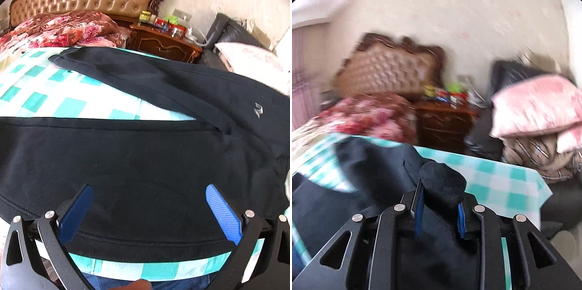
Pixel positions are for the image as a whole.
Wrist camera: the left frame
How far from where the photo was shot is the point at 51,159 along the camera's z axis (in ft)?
0.58

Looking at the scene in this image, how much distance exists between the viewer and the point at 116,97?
0.28 m

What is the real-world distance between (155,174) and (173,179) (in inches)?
1.19

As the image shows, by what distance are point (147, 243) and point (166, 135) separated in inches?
7.18

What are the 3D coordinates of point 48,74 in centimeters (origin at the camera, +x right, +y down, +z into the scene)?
(-27.9, -20.1, 28.2)

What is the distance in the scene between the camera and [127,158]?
0.693 ft

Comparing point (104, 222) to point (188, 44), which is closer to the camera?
point (104, 222)

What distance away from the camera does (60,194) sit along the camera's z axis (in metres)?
0.16

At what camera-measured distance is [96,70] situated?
29.6 centimetres

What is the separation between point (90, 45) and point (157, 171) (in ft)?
2.79

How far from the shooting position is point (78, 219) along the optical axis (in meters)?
0.08

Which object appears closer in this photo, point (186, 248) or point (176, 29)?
point (186, 248)

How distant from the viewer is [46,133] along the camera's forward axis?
0.20 m

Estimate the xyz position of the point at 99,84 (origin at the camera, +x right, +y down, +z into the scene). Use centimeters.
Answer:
(-10.7, -14.2, 28.9)

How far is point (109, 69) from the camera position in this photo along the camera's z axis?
1.020 feet

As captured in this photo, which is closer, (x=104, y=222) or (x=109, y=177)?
(x=104, y=222)

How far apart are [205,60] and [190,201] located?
3.158ft

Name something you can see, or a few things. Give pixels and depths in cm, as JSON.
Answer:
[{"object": "checked bed cover", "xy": [45, 98], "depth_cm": 24.2}]
